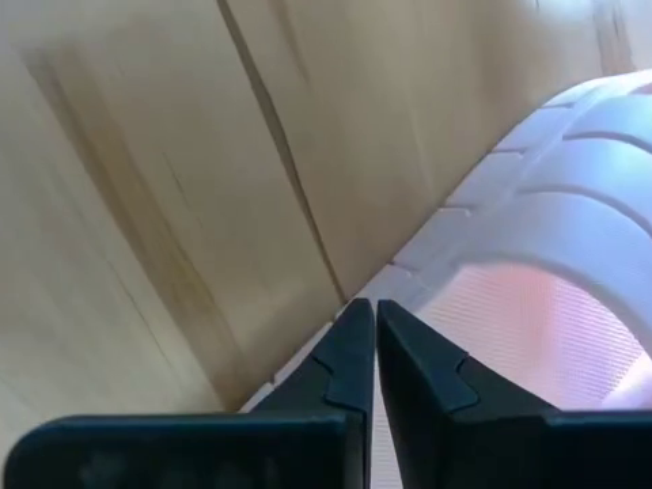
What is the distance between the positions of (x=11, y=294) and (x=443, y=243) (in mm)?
112

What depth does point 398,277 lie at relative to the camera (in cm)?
13.2

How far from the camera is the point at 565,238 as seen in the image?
11.6 centimetres

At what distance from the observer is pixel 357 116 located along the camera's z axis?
0.125 metres

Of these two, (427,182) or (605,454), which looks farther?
(427,182)

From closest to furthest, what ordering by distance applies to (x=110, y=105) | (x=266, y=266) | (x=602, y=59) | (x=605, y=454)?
(x=605, y=454), (x=110, y=105), (x=266, y=266), (x=602, y=59)

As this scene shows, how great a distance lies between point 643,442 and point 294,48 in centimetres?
11.0

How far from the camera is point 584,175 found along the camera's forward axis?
4.89 inches

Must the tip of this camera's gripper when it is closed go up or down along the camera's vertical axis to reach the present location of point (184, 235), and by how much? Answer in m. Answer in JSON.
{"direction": "up", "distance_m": 0.021}

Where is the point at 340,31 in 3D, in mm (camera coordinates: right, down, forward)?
(4, -57, 118)

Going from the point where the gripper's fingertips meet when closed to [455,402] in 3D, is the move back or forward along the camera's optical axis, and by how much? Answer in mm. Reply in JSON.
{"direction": "back", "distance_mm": 48}

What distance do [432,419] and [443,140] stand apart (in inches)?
3.71

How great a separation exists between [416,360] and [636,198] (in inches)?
3.80

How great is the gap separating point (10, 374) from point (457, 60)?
0.147m

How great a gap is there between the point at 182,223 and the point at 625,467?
0.104 meters

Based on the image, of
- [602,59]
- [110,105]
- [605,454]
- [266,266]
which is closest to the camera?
[605,454]

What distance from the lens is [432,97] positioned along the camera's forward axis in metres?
0.132

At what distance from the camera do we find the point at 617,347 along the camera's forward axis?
0.160 metres

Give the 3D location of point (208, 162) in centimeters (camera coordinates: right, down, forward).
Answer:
(-3.0, -2.1, 11.4)

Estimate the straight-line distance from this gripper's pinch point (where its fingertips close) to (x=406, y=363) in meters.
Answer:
0.031

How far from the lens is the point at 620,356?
161 mm

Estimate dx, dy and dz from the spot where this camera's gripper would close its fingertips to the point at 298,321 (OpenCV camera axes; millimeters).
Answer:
(-23, 4, 24)

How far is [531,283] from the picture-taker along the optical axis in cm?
14.7

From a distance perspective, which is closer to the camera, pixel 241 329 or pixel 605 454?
pixel 605 454

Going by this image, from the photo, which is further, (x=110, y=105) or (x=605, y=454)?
(x=110, y=105)

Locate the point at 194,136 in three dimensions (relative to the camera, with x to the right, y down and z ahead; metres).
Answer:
(-0.033, -0.027, 0.111)

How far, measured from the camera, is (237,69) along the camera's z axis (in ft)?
0.365
